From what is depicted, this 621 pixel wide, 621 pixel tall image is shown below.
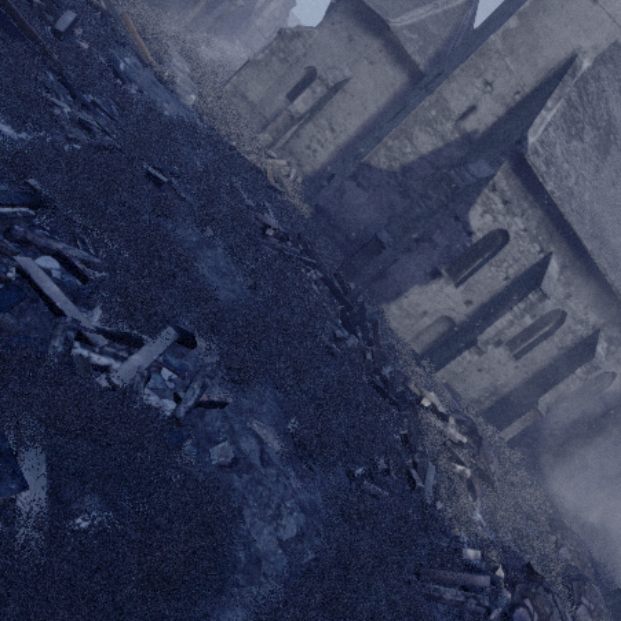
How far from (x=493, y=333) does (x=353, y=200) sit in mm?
7131

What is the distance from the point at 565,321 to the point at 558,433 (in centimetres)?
598

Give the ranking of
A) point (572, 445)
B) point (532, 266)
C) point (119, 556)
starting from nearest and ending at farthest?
1. point (119, 556)
2. point (532, 266)
3. point (572, 445)

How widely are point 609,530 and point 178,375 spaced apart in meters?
25.4

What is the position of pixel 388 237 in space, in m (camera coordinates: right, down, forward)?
(2.54, -2.32, 13.70)

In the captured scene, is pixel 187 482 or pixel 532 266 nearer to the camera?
pixel 187 482

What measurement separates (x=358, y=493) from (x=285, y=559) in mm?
1849

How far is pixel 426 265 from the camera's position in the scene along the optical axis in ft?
49.8

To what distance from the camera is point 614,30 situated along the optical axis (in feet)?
45.1

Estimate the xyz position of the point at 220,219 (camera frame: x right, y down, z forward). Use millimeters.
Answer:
(-1994, -2107, 10415)

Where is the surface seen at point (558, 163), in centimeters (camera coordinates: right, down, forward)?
(834, -495, 1381)

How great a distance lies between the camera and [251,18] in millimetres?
49511

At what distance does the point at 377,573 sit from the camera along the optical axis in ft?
19.1

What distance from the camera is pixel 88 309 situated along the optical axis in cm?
553

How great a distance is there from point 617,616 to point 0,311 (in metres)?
16.9

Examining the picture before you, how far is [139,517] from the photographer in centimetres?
420

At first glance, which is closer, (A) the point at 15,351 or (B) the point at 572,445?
(A) the point at 15,351

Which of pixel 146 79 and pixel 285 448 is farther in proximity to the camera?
pixel 146 79

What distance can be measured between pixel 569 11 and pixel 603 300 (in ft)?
33.5

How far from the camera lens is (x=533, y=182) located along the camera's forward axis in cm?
1376

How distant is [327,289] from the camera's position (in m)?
12.3

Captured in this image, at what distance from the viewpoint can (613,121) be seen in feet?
49.6

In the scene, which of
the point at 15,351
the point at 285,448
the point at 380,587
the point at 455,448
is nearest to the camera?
the point at 15,351
